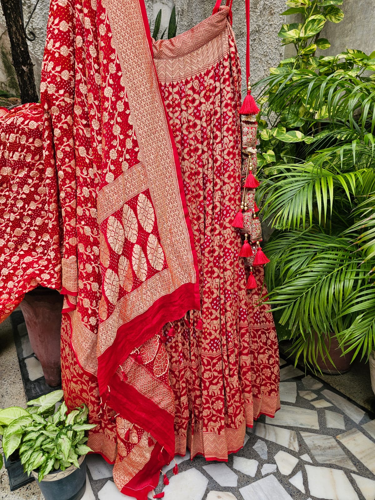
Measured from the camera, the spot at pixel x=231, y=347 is 85 cm away.
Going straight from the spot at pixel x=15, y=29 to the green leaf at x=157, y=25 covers 53 cm.
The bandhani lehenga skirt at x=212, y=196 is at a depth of 81 cm.
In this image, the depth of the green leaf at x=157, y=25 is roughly 133 cm.
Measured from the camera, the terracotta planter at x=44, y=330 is 103 cm away.
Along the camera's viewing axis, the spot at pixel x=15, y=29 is 97 cm out.
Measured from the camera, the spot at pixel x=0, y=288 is 79 cm away.
